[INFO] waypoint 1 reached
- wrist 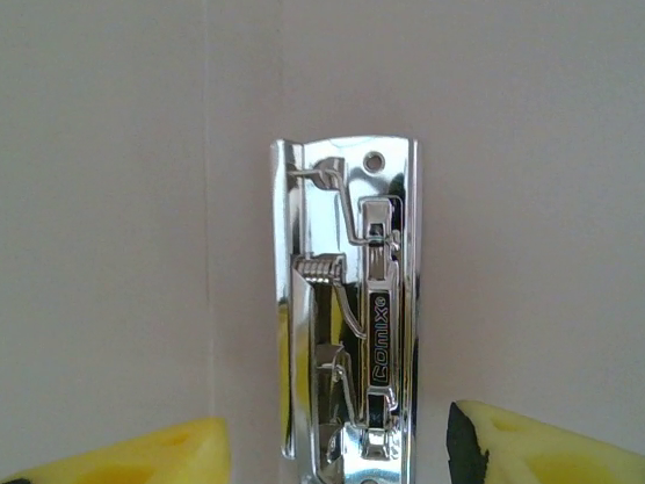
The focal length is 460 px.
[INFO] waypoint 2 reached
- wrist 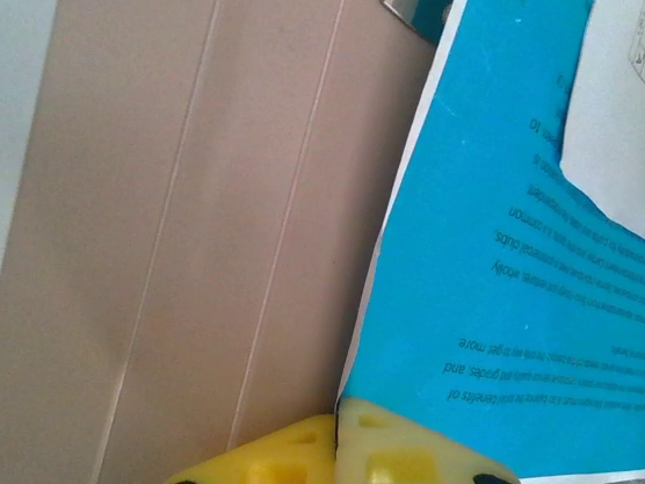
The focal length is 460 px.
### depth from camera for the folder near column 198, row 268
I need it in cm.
7.6 cm

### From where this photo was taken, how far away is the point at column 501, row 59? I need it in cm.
9.9 cm

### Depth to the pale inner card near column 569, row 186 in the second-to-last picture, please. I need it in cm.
11.5 cm

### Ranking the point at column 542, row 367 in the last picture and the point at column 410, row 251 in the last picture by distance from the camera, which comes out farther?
the point at column 542, row 367 in the last picture

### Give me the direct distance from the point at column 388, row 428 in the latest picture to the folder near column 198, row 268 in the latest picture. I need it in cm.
4.1 cm

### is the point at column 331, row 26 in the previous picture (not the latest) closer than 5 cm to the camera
no

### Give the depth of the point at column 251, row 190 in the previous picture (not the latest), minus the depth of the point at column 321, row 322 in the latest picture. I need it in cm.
3.3 cm

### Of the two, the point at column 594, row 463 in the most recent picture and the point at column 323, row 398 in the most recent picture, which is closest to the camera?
the point at column 323, row 398 in the most recent picture

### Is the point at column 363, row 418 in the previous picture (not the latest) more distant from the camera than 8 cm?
yes

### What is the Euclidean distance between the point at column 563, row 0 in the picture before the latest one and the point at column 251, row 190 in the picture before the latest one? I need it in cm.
9.2 cm

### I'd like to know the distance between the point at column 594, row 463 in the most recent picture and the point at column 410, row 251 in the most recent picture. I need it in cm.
12.3 cm

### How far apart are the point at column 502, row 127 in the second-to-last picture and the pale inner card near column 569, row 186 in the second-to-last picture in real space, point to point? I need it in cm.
2.3 cm

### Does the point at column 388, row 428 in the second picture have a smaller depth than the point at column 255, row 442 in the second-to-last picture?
yes

